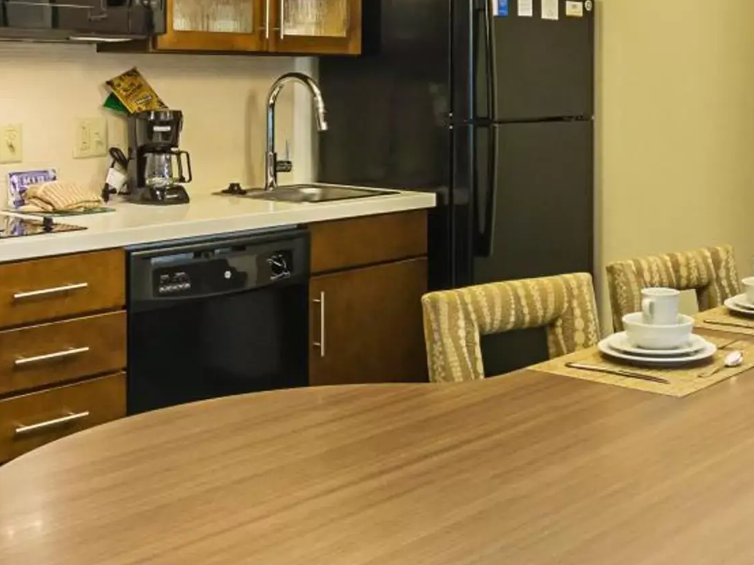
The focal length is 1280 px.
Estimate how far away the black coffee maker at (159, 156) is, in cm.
385.0
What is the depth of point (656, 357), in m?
2.23
